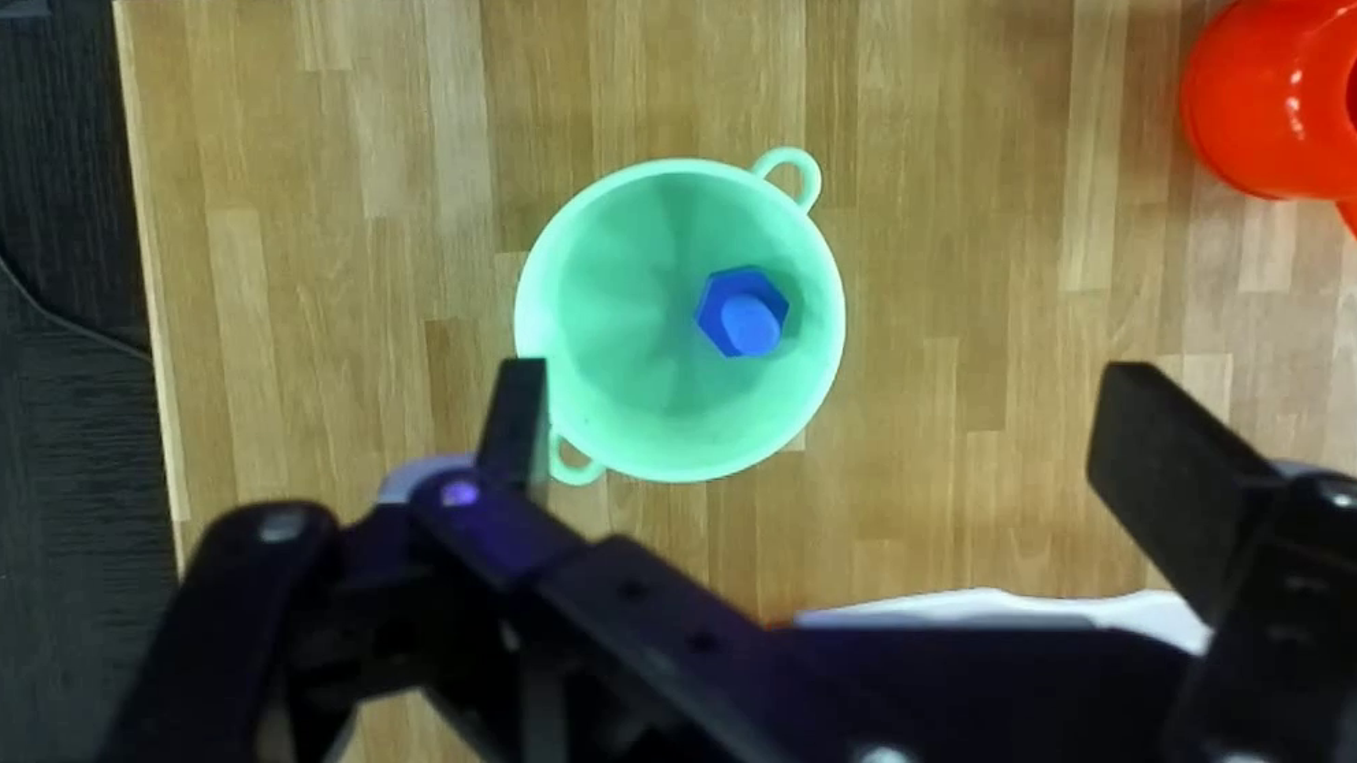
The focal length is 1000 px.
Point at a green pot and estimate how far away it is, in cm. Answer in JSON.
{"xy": [628, 341], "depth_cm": 53.5}
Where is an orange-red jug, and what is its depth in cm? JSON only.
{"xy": [1338, 86], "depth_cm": 42.7}
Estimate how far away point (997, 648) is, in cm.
9.4
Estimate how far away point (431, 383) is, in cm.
53.4
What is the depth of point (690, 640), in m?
0.085
